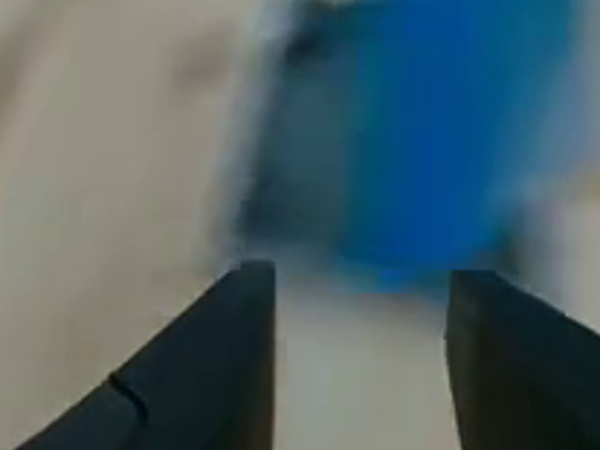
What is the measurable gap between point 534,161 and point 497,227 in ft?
0.157

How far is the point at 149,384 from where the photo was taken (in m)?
0.075

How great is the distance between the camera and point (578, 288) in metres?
0.355

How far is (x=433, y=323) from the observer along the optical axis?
33.2 centimetres

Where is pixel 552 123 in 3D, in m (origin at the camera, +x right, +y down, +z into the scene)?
(0.109, -0.044, 0.404)

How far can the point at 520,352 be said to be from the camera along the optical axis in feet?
0.275

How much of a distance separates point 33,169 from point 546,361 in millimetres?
278

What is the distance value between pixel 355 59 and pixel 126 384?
1.087ft

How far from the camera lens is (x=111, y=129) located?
1.148ft

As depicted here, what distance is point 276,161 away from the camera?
35.3cm

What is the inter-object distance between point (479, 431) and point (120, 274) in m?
0.233

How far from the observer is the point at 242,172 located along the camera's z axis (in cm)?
34.7

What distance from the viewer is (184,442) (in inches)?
2.60

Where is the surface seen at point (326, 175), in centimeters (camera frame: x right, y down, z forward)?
(1.0, -1.9, 35.5)

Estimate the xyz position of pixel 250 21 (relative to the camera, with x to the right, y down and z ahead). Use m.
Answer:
(-0.021, -0.088, 0.400)

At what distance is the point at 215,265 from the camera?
0.326 metres
